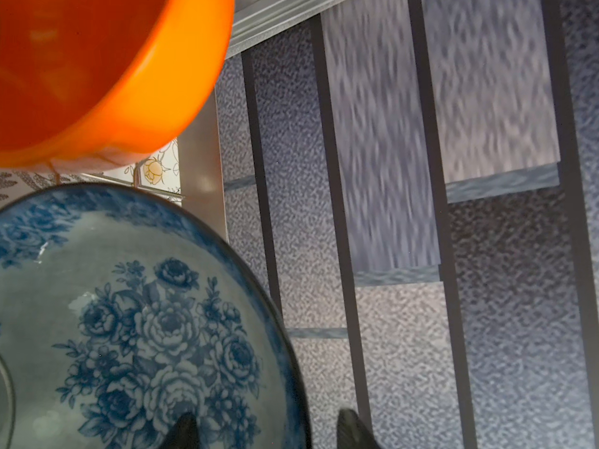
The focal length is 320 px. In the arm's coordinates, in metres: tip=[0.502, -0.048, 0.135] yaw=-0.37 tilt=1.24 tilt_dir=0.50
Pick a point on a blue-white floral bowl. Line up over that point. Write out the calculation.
Blue-white floral bowl: at (125, 314)
Where the gripper would land: (124, 414)
Gap right in the picture ≈ -0.010 m
Gap up in the picture ≈ 0.034 m
Picture right, in the arm's axes = (cos(yaw), sin(yaw)) = (cos(-0.37), sin(-0.37)) = (0.932, -0.362)
Picture up, in the arm's axes = (-sin(yaw), cos(yaw)) = (0.362, 0.932)
Move = gap right × picture right + gap up × picture up = -0.010 × (0.932, -0.362) + 0.034 × (0.362, 0.932) = (0.003, 0.035) m
Target = tip + move = (0.502, -0.048) + (0.003, 0.035) = (0.505, -0.013) m
Distance to move = √(0.003² + 0.035²) = 0.035 m
Lined up before the move (within 0.02 m)? 0.035 ≥ 0.02, so no
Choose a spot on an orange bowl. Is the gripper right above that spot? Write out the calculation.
Orange bowl: at (110, 98)
Where the gripper would land: (124, 414)
Gap right in the picture ≈ -0.060 m
Gap up in the picture ≈ 0.071 m
Picture right, in the arm's axes = (cos(yaw), sin(yaw)) = (cos(-0.37), sin(-0.37)) = (0.932, -0.362)
Picture up, in the arm's axes = (-sin(yaw), cos(yaw)) = (0.362, 0.932)
Move = gap right × picture right + gap up × picture up = -0.060 × (0.932, -0.362) + 0.071 × (0.362, 0.932) = (-0.030, 0.088) m
Target = tip + move = (0.502, -0.048) + (-0.030, 0.088) = (0.472, 0.040) m
Distance to move = √((-0.030)² + 0.088²) = 0.093 m
Lined up (within 0.02 m)? 0.093 ≥ 0.02, so no
